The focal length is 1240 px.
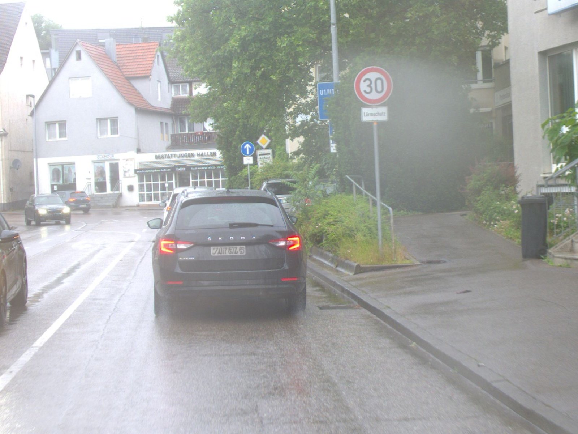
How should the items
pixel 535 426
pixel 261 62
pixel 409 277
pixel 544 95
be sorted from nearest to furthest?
1. pixel 535 426
2. pixel 409 277
3. pixel 544 95
4. pixel 261 62

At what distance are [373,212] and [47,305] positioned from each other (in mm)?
7462

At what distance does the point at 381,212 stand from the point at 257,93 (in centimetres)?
1405

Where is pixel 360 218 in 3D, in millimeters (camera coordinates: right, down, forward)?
(1120, 32, 19367)

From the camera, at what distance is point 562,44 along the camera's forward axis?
2340 centimetres

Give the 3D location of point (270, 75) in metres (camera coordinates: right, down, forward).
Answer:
(-0.53, -3.95, 34.76)

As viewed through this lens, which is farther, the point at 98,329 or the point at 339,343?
the point at 98,329

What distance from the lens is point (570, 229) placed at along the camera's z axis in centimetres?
1997

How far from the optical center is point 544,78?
24271mm

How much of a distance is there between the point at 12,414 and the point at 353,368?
319cm

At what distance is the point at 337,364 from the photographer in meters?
10.9

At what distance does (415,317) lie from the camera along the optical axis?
13317mm

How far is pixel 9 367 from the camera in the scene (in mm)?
10993

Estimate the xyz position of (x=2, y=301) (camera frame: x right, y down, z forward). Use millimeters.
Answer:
(-3146, 925, 13629)

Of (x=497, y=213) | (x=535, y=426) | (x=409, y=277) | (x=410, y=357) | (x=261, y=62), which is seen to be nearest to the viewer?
(x=535, y=426)

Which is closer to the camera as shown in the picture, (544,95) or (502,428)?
(502,428)

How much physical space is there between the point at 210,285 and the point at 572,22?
40.3 feet

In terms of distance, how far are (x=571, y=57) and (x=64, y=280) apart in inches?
418

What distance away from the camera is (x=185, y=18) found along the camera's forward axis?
39.5 metres

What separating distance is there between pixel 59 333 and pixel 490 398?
610 centimetres

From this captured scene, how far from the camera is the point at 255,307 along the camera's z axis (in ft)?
43.9

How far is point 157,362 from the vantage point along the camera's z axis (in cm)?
1113

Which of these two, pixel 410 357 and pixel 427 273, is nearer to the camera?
pixel 410 357
